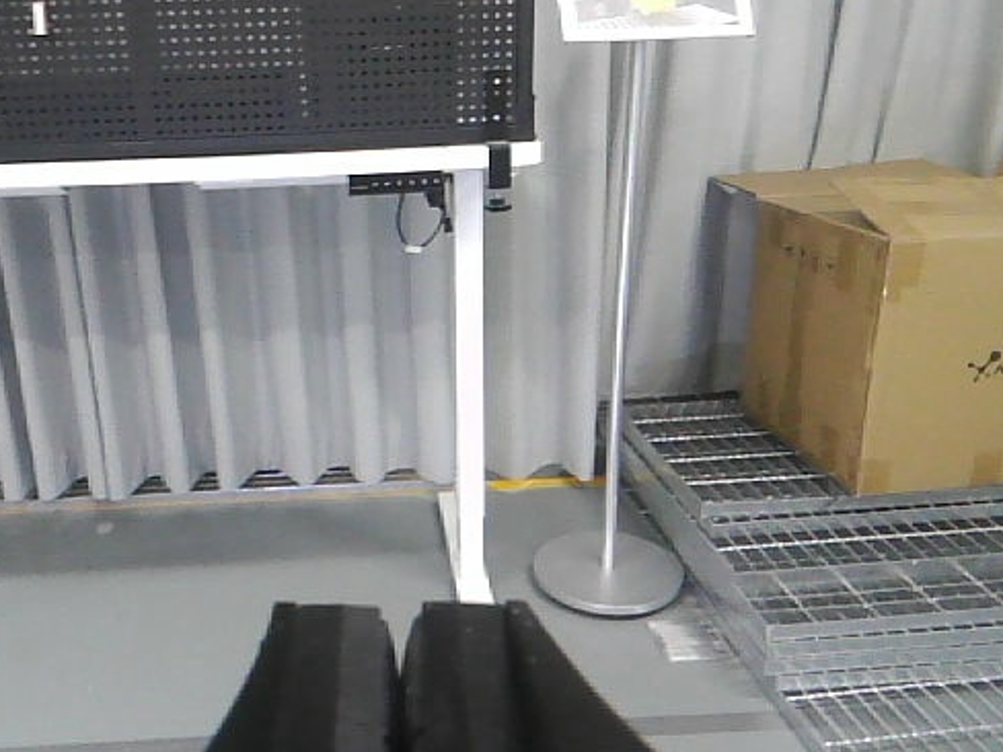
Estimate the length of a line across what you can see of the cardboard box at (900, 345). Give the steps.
Actual size ≈ 53.1 cm
Edges: (900, 179), (900, 490)
Size in the image = 490 - 179 = 311 px
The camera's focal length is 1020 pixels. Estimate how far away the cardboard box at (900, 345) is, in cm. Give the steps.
Distance from the camera = focal length * actual size / size in the image = 1020 * 53.1 / 311 = 174.2 cm
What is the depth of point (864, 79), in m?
2.17
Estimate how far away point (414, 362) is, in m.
2.21
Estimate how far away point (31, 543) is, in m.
2.12
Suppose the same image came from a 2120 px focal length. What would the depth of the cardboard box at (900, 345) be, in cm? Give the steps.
Distance from the camera = focal length * actual size / size in the image = 2120 * 53.1 / 311 = 362.0 cm
